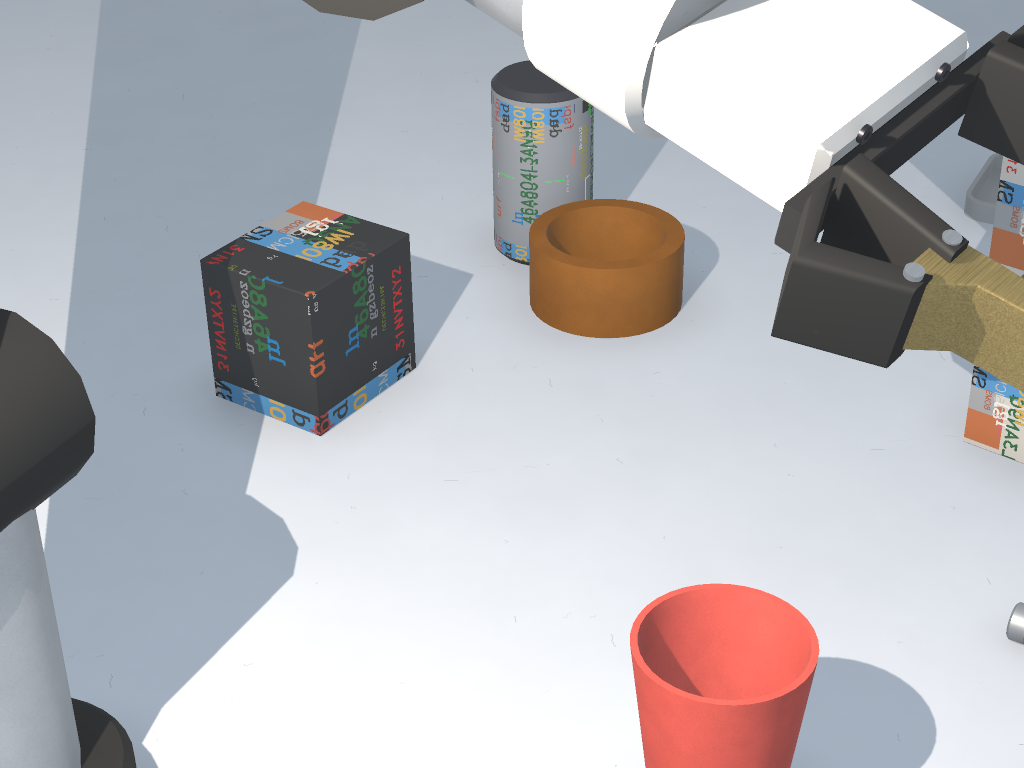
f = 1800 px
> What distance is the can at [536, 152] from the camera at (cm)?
Approx. 114.1 centimeters.
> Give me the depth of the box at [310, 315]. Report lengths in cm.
Approx. 97.5 centimeters.
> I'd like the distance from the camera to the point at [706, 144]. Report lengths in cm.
Approx. 44.3 centimeters.
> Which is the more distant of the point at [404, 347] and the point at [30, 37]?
The point at [30, 37].
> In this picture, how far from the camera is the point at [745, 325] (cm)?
Approx. 111.8 centimeters.
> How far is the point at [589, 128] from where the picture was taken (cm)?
Approx. 115.3 centimeters.
